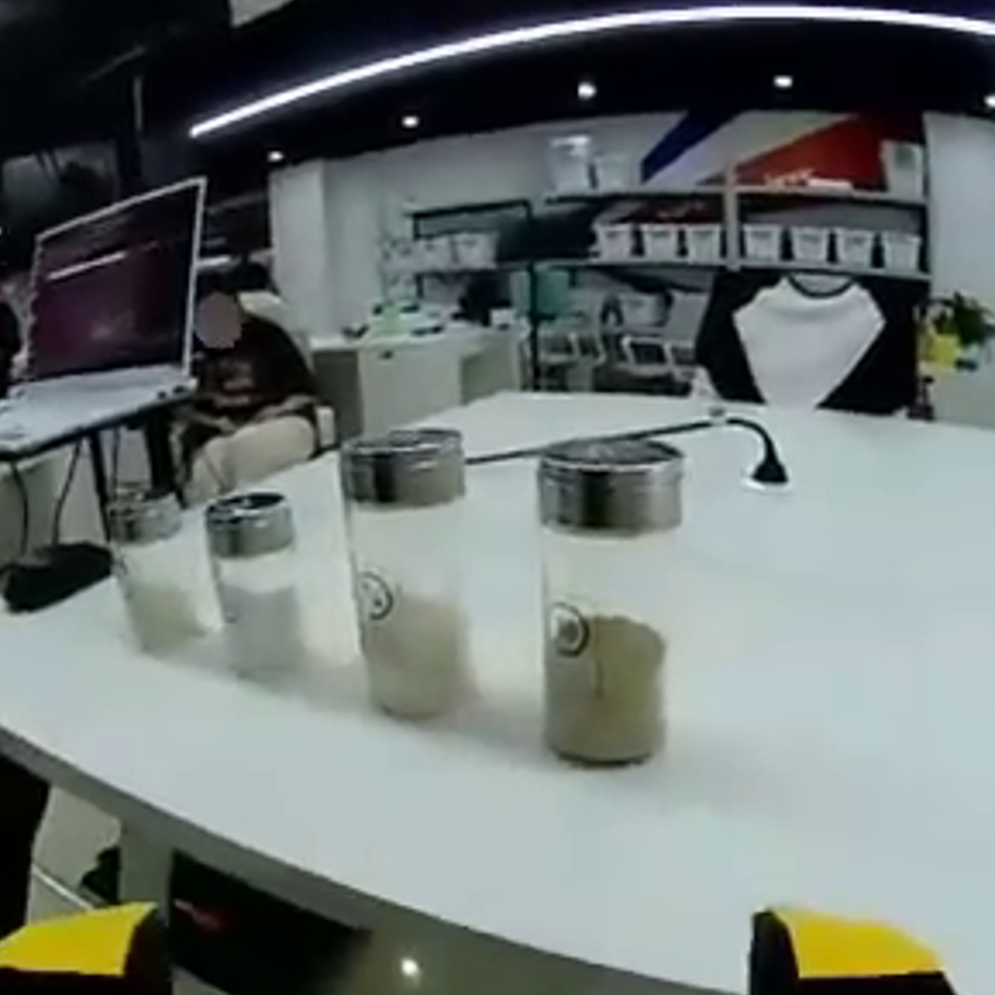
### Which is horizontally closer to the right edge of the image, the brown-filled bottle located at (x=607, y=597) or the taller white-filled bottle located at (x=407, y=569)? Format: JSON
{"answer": "the brown-filled bottle"}

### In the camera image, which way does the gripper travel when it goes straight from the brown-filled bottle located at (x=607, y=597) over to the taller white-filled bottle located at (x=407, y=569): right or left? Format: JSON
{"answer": "left"}

